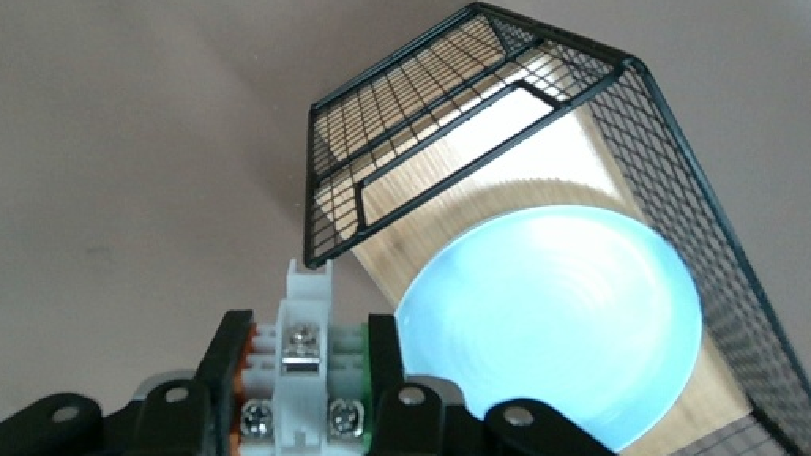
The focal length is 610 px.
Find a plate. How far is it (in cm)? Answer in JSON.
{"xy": [565, 306], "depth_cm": 36.0}
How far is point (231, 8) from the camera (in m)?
0.465
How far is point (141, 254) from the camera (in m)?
0.523
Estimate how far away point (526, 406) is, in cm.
11.0
